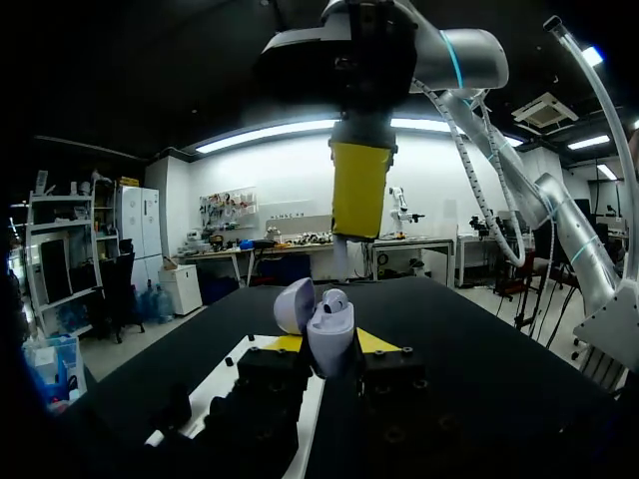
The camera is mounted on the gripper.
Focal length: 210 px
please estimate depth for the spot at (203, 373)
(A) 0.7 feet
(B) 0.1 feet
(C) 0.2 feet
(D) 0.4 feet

A

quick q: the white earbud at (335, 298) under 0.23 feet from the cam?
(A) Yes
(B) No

B

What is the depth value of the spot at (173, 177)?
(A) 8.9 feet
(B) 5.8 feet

A

